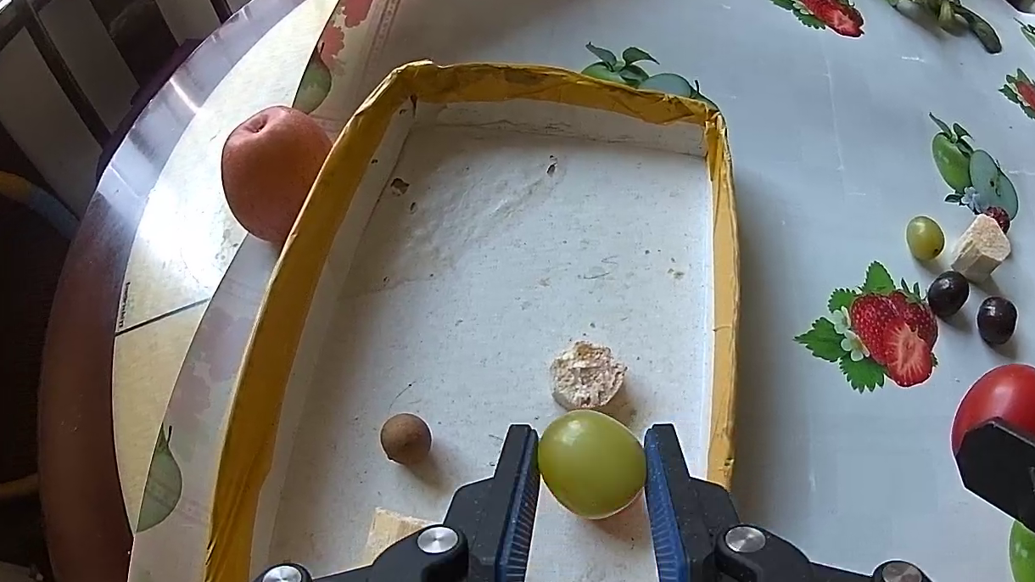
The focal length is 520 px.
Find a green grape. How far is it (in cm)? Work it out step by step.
Location: (589, 455)
Edge pixels: (551, 422), (630, 502)
Span in the image = √((630 − 551)² + (502 − 422)²) = 112 px
Physical span ≈ 2.6 cm
Depth = focal length × physical span / span in the image = 520 × 2.6 / 112 = 12.1 cm
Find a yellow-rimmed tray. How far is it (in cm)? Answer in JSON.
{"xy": [495, 214], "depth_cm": 27.0}
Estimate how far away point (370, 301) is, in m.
0.244
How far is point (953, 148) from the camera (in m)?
0.308
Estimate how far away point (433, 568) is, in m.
0.073
